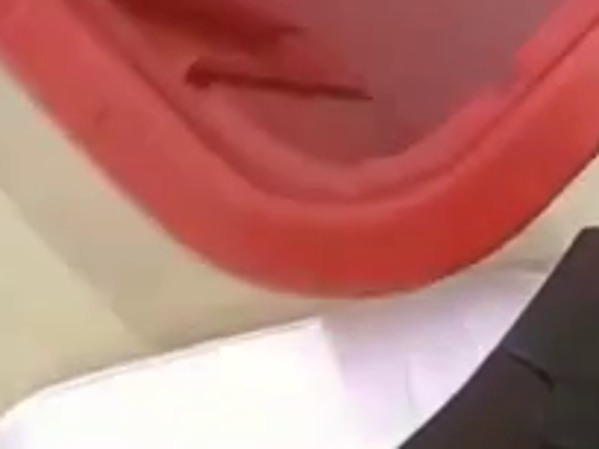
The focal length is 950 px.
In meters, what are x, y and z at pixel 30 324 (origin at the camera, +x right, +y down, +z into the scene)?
(-0.097, 0.036, 0.406)

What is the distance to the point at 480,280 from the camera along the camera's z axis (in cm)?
37.1

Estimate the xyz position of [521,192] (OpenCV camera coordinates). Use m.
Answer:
(0.041, -0.006, 0.174)

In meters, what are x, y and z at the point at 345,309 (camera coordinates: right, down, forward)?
(0.019, 0.032, 0.378)

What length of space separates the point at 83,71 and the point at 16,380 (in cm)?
24.3

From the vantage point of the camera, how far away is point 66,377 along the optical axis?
1.325ft

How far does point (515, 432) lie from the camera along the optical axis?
61 mm

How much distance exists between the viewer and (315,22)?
1.200 ft

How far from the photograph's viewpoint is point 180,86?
191mm

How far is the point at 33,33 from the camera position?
0.19m

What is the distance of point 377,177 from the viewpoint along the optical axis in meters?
0.18

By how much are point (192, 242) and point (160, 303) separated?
0.700ft

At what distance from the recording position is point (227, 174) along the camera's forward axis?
0.18 metres

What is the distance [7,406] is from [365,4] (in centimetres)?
20.5

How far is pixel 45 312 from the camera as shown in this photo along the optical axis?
405mm
